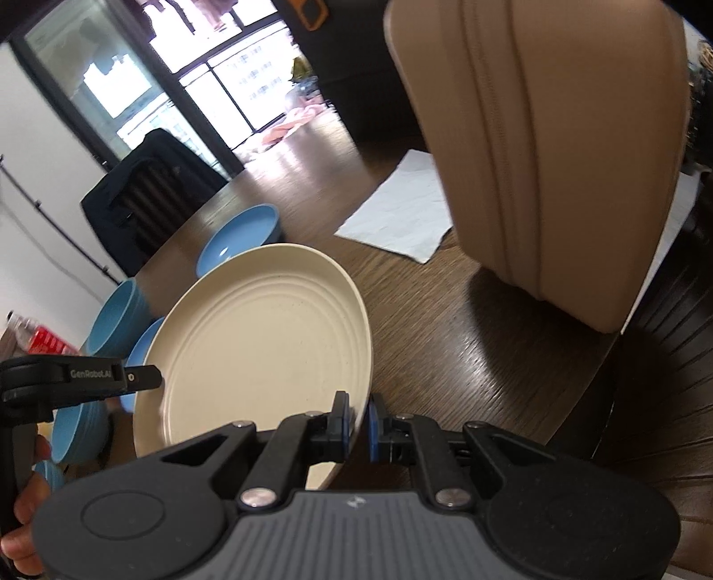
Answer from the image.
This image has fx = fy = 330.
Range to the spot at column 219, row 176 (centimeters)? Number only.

120.7

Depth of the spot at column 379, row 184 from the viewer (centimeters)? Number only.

39.1

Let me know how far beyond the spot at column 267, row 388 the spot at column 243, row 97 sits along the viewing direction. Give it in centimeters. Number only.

275.0

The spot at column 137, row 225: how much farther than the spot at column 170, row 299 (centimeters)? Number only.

59.5

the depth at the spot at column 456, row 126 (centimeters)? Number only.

13.3

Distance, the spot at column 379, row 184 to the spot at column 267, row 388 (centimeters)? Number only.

30.9

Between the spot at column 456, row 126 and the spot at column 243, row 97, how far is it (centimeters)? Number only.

390.5

